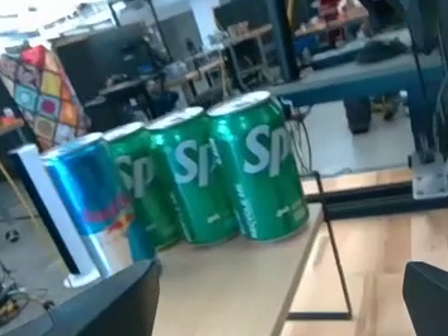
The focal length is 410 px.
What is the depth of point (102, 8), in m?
4.692
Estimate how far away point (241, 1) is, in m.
4.885
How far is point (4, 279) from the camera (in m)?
3.016
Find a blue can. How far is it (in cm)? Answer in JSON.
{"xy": [81, 166], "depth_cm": 31.1}
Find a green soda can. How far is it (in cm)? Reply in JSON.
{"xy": [250, 137], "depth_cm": 32.4}
